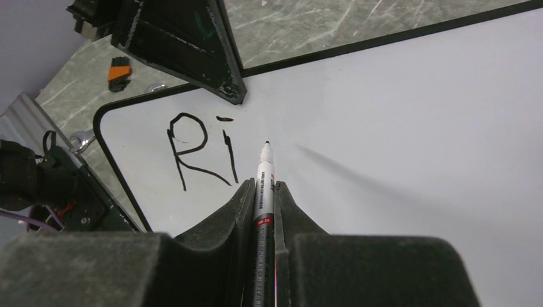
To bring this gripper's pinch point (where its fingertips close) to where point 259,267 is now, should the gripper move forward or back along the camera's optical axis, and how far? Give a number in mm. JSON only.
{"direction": "back", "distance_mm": 56}

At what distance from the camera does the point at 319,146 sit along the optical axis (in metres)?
0.226

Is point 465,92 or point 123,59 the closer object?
point 465,92

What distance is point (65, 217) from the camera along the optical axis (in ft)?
1.580

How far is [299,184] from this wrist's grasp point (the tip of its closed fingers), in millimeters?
96

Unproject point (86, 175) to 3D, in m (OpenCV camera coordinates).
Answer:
(-0.348, 0.043, 0.502)

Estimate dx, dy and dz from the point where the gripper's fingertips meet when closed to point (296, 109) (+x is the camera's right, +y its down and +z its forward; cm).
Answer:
(2.2, -5.2, 6.8)

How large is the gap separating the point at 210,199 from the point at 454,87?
21.9 cm

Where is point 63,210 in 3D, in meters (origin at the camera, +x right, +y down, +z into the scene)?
(-0.373, 0.102, 0.481)

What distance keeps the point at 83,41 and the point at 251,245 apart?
72.8cm

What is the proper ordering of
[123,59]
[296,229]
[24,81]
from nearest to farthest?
[296,229] < [123,59] < [24,81]

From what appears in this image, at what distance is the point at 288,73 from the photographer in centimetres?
20.7

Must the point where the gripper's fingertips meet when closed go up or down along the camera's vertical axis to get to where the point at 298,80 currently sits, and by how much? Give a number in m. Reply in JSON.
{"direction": "up", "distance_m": 0.073}

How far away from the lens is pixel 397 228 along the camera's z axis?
0.761ft

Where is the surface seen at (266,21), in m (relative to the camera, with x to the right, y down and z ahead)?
(-0.019, -0.232, 0.490)

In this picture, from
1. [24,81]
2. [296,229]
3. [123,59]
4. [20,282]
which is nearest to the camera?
[20,282]

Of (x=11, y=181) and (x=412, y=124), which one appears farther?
(x=11, y=181)

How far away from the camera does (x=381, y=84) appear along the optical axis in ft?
0.678

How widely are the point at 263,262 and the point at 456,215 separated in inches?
7.64

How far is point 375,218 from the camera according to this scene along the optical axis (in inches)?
9.23

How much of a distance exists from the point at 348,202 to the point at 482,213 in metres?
0.103

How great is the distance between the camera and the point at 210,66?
0.612 ft

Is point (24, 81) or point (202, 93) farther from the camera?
point (24, 81)

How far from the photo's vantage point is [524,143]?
208 mm

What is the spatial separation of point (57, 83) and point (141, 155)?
1.747 ft

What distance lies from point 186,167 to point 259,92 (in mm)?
93

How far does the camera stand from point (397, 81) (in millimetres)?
206
